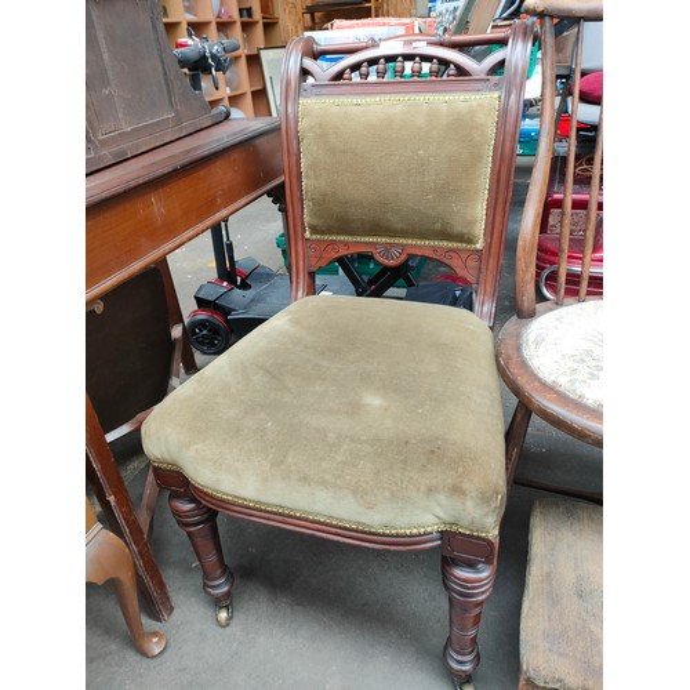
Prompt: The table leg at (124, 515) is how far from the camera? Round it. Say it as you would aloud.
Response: one hundred ten centimetres

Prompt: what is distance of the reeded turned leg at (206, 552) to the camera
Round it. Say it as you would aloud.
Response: one hundred fifteen centimetres

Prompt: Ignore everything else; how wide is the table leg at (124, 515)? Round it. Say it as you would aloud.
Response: four centimetres

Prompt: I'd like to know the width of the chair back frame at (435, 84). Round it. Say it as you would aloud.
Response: forty-nine centimetres

